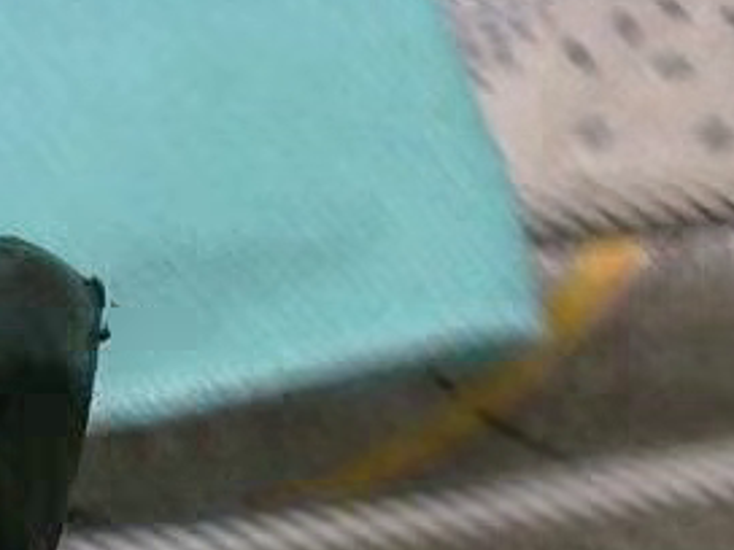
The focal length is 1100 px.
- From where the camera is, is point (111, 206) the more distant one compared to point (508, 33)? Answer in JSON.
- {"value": false}
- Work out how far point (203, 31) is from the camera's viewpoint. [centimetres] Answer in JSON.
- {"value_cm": 22.5}
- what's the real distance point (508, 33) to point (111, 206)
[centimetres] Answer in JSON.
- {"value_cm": 9.6}
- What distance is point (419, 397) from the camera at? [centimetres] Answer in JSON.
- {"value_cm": 21.5}
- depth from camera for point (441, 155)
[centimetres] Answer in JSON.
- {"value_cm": 21.7}
